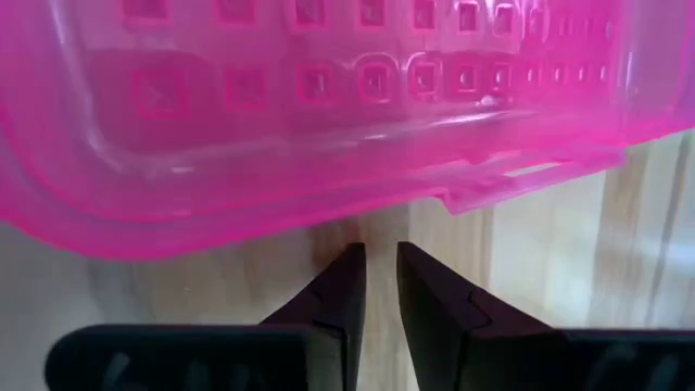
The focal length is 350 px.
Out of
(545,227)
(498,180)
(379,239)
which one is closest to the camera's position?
(379,239)

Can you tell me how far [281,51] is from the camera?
0.075 m

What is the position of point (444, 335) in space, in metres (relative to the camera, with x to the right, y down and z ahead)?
(0.018, 0.026, 0.066)

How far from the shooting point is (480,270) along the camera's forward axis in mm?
135

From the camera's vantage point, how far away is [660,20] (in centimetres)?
15.9

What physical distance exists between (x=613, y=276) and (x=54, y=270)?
256mm

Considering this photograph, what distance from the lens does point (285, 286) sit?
91 millimetres

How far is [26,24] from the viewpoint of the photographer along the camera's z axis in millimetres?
55

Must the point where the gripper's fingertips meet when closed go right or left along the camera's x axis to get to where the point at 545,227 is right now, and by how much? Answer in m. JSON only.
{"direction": "right", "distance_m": 0.075}

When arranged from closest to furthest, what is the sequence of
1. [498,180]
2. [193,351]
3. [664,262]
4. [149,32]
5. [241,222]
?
1. [193,351]
2. [149,32]
3. [241,222]
4. [498,180]
5. [664,262]

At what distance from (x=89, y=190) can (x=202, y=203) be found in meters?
0.021

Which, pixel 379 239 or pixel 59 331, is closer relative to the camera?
pixel 59 331

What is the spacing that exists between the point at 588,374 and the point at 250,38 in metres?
0.076

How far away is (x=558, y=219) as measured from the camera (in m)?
0.157

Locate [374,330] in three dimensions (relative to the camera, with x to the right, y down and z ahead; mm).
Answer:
(8, 42, 112)

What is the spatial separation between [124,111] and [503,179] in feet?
0.381

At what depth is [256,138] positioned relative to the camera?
0.078 meters

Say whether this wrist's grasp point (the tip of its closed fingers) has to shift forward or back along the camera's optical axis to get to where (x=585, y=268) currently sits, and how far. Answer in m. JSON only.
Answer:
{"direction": "forward", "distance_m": 0.074}

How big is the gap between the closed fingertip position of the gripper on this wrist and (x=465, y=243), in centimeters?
3.5

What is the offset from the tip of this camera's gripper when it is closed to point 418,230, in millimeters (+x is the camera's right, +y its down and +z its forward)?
(12, -9, 2)

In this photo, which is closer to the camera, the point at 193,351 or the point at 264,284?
the point at 193,351

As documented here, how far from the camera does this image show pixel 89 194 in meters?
0.067

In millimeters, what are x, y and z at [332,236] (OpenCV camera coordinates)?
(-5, 10, 96)

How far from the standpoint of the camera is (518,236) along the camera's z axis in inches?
5.63

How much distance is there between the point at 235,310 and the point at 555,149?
0.135 metres

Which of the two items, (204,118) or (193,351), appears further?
(204,118)
